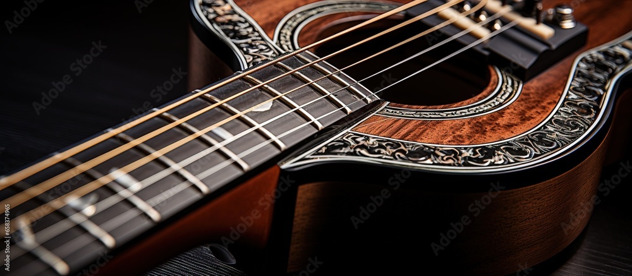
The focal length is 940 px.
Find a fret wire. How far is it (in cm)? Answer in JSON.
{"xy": [168, 163], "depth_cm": 41.7}
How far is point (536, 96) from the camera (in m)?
0.535
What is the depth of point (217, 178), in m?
0.418
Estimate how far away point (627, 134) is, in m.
0.592
